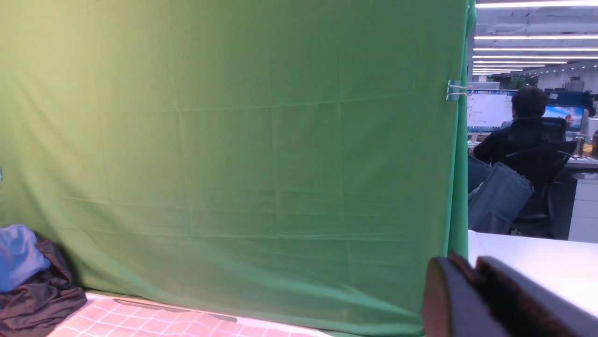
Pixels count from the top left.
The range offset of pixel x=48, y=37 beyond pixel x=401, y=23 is 9.4 inches.
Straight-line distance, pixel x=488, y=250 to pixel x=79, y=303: 44.9 inches.
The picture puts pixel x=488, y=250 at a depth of 51.4 inches.
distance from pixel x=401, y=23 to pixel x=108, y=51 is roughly 23.9 inches
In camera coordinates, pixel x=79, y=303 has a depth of 39.9 inches.
